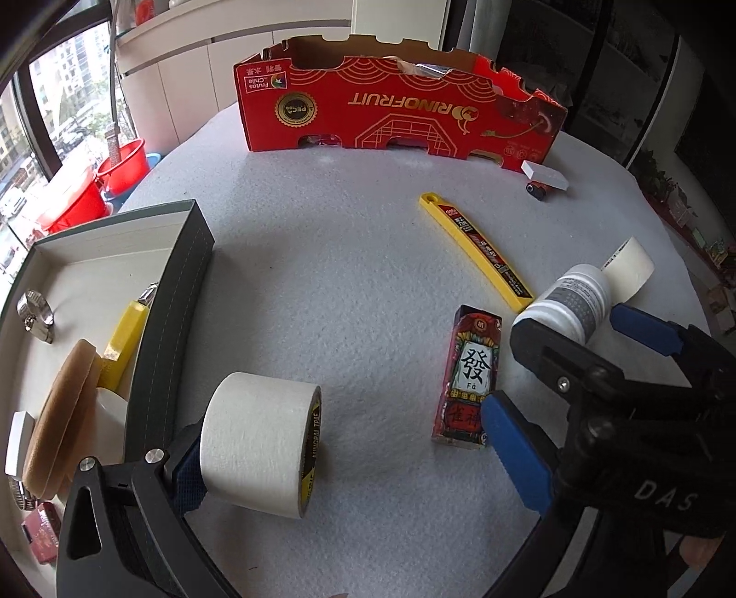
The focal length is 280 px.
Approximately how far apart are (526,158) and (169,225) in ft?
1.01

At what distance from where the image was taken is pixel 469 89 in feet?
0.52

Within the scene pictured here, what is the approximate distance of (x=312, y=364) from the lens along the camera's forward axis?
12.6 cm

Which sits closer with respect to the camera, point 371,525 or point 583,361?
point 583,361

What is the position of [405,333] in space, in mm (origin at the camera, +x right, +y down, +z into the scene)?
(22, 10, 137)

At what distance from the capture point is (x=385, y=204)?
7.19 inches

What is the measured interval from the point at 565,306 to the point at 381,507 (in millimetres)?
120

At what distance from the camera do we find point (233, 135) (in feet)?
0.77

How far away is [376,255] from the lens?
0.525 feet

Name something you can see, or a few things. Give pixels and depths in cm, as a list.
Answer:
- tape roll (262, 437): 6.7 cm
- grey tray (172, 313): 11.0 cm

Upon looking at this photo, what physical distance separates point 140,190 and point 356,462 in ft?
0.94

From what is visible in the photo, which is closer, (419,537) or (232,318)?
(419,537)

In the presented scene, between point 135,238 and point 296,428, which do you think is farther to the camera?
point 135,238

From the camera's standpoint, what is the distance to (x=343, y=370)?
0.414ft

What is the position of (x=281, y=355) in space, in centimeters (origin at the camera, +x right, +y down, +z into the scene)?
(-3.7, 1.9, 12.7)

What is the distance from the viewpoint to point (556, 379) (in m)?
0.08

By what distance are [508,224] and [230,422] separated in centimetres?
21.2

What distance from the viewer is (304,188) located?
187 millimetres
